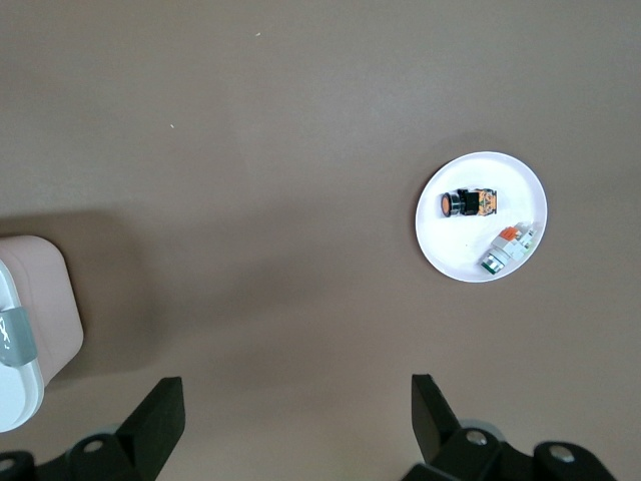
Could you work out how far sideways the hand must move to line up with the white plate seen at (455, 243)?
20.6 cm to the right
For the gripper to line up with the white plate seen at (455, 243), what vertical move in the gripper's own frame is needed?
1.2 cm up
I want to know how far the white plate seen at (455, 243) is from the camera.
56.1 cm
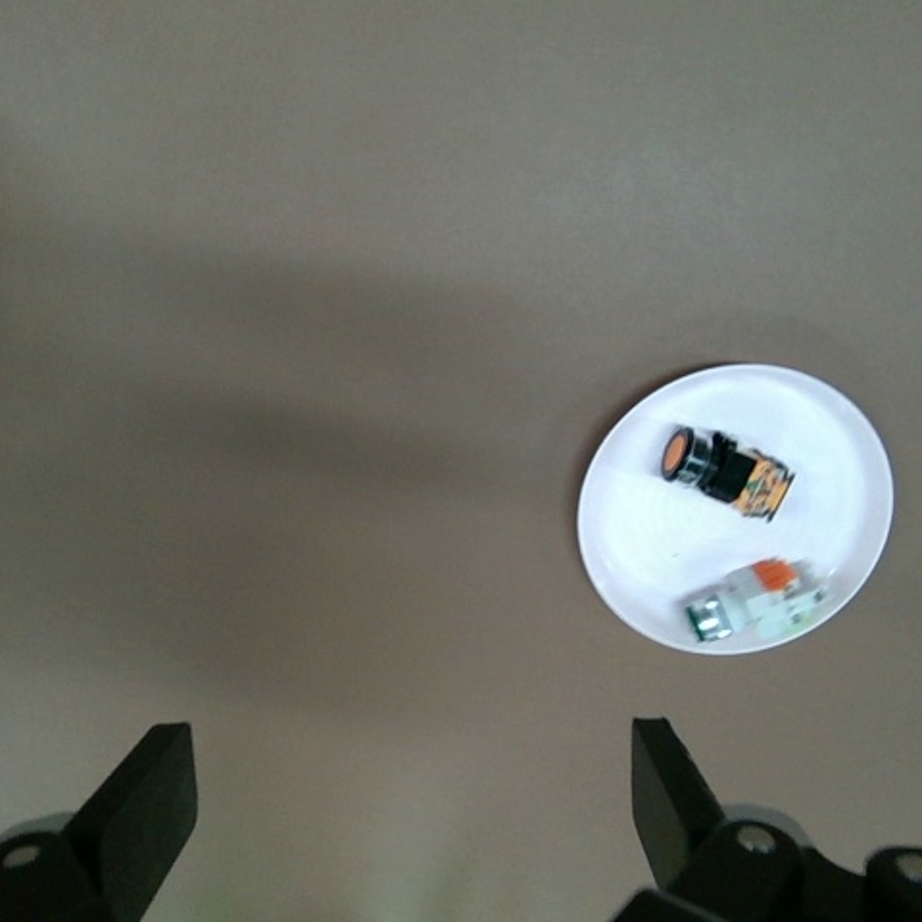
Could you work out how far sideways the hand must move to line up with the white plate seen at (659, 542)?
13.8 cm to the right
I want to know how far the white plate seen at (659, 542) is from the camera.
46.7 cm
